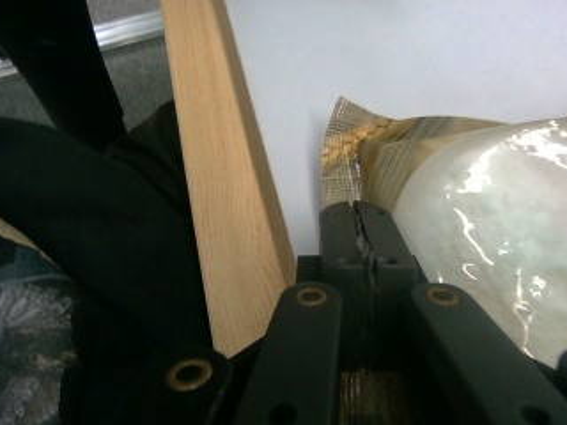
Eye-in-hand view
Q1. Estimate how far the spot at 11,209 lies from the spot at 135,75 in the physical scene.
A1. 107 centimetres

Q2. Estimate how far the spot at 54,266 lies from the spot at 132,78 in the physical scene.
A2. 110 centimetres

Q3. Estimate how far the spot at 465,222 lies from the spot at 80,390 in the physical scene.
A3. 16 centimetres

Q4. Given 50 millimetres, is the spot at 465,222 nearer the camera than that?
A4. nope

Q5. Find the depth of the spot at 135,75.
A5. 115 centimetres

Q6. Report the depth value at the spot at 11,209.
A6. 20 centimetres

